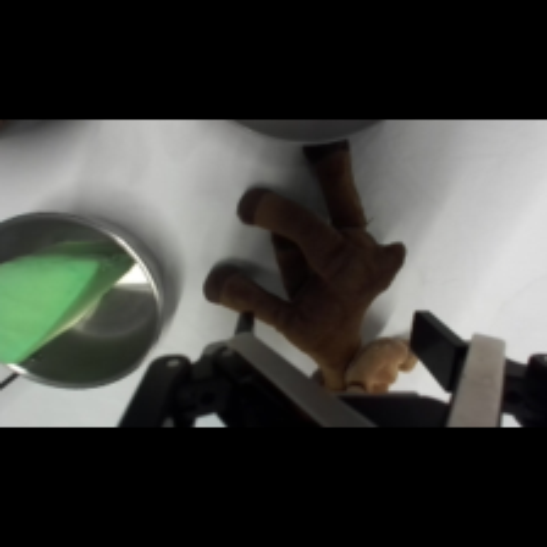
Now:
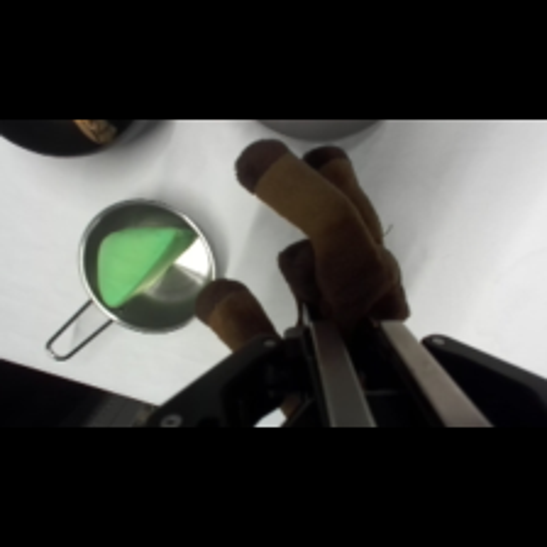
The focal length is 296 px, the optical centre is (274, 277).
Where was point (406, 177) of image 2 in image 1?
[406, 186]
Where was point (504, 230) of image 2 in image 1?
[511, 252]
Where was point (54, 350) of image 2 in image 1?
out of view
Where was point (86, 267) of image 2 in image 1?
out of view
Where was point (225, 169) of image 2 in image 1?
[178, 169]
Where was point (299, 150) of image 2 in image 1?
[274, 147]
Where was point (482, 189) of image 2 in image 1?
[491, 203]
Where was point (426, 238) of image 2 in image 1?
[424, 259]
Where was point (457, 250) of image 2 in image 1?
[459, 274]
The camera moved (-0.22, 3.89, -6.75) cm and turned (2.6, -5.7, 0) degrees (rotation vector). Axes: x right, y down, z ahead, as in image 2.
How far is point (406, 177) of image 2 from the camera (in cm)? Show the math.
Same point in image 1: (406, 186)
Lens distortion: small
With the camera's turn undone = (406, 186) rotated by (-2.6, 5.7, 0) degrees = (441, 196)
Shift in x = 441 - 406 = 35 px
Pixels from centre = 441 - 274 = 167 px
Depth = (focal length · move right - pixels from centre · move ahead) / shift = (296 · (-0.22) - 167 · (-6.75)) / 35 = (-65.12 - (-1127.25)) / 35 = 1062.13 / 35 = 30.3 cm
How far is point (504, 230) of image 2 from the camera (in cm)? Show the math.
Same point in image 1: (511, 252)
Lens distortion: small
With the camera's turn undone = (511, 252) rotated by (-2.6, 5.7, 0) degrees = (563, 264)
Shift in x = 563 - 504 = 59 px
Pixels from centre = 563 - 274 = 289 px
Depth = (focal length · move right - pixels from centre · move ahead) / shift = (296 · (-0.22) - 289 · (-6.75)) / 59 = (-65.12 - (-1950.75)) / 59 = 1885.63 / 59 = 32.0 cm
